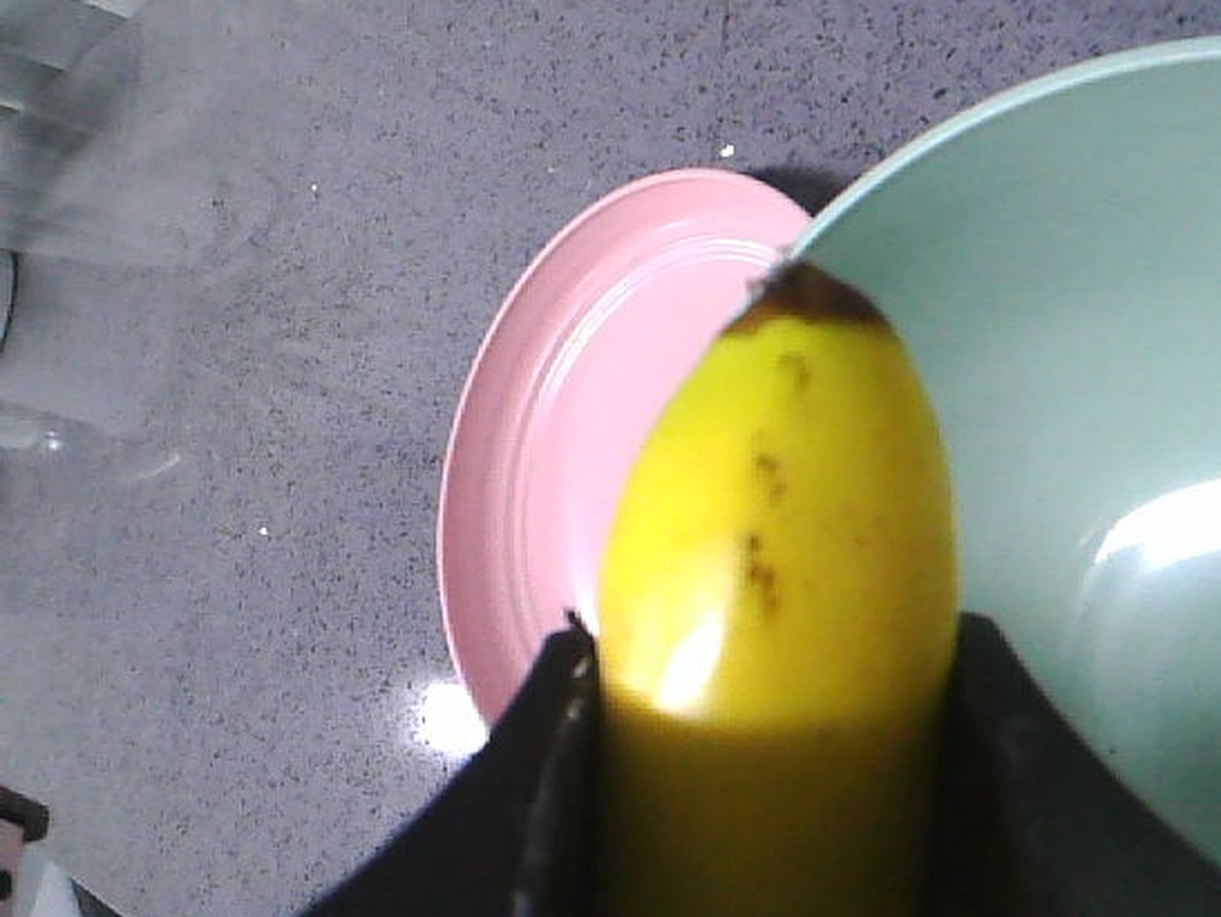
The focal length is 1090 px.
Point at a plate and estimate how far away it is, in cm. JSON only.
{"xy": [560, 448], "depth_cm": 40.5}
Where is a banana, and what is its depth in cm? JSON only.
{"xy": [786, 540], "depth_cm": 8.8}
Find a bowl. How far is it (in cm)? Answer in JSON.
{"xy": [1206, 448], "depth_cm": 22.6}
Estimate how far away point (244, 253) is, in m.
0.683
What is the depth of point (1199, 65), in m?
0.163
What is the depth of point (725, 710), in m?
0.086
